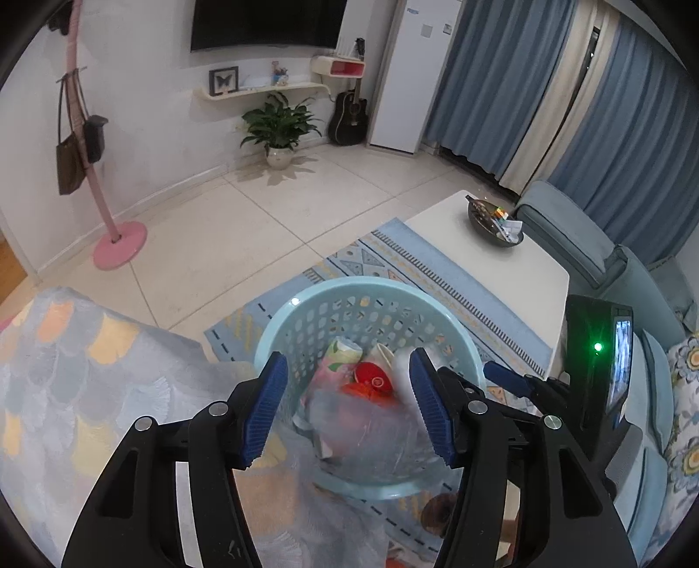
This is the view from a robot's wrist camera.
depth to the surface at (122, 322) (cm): 16
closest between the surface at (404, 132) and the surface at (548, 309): surface at (548, 309)
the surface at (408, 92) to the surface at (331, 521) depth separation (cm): 164
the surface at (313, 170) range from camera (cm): 177
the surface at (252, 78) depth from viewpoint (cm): 121
